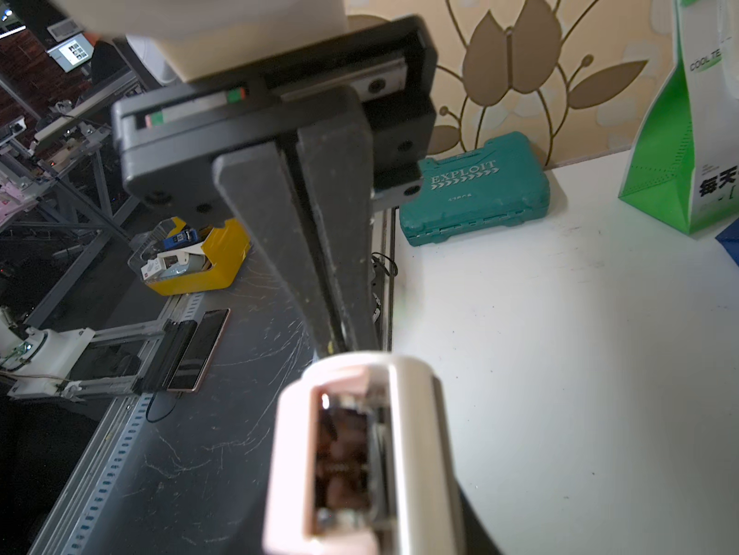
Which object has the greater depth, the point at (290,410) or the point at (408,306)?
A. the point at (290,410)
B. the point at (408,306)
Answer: B.
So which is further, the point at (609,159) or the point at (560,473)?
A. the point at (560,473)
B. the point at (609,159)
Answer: B.
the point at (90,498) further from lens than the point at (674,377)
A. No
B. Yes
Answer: B.
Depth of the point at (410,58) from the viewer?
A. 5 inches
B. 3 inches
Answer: A.
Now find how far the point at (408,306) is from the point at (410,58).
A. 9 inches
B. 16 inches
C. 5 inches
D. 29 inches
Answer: B.
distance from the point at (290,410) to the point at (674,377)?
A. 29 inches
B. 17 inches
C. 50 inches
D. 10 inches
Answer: B.
